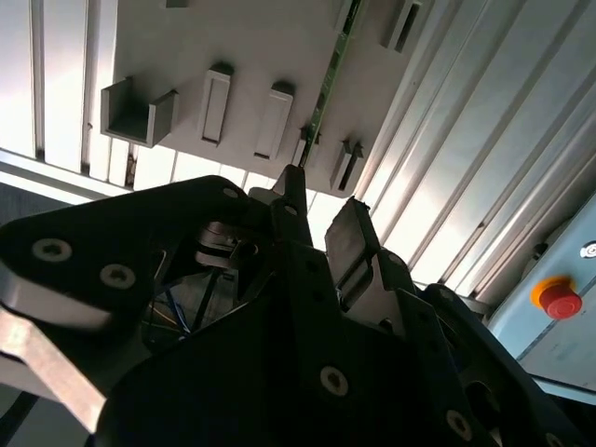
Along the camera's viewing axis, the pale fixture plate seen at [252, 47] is 0.263 m out.
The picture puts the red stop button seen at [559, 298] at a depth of 0.304 m.
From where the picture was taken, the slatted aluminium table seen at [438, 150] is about 0.304 m away.
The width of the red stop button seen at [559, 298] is 0.032 m.
